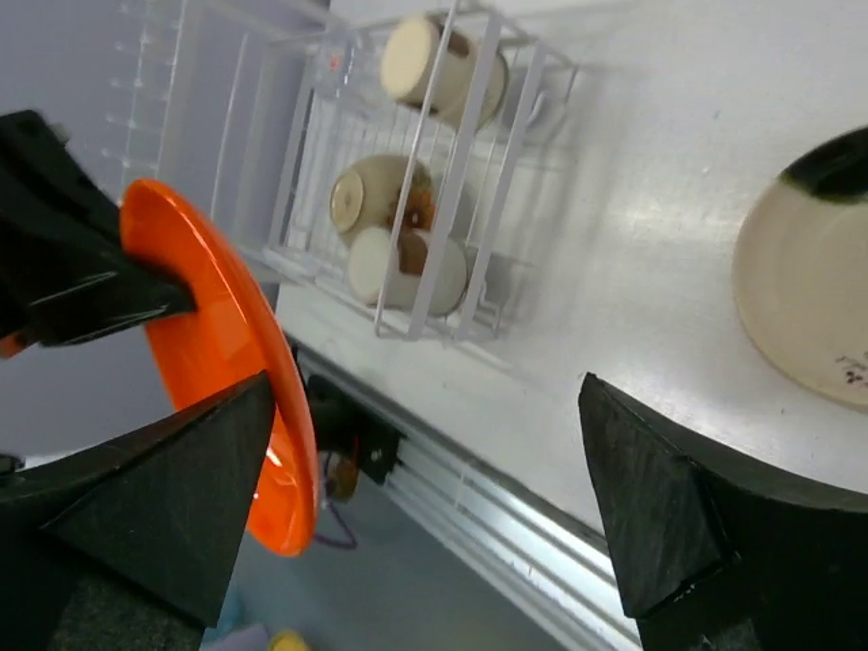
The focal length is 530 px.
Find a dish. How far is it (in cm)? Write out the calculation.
Position in the image: (800, 265)
Opposite edges: (800, 159), (800, 383)
Size in the image = 383 - 159 = 224 px
True size: about 13.1 cm
Depth = focal length * true size / size in the image = 530 * 13.1 / 224 = 31.0 cm
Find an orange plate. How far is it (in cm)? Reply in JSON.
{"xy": [209, 349], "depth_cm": 23.7}
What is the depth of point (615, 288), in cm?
41.8
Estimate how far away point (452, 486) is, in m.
0.538
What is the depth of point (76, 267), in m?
0.238
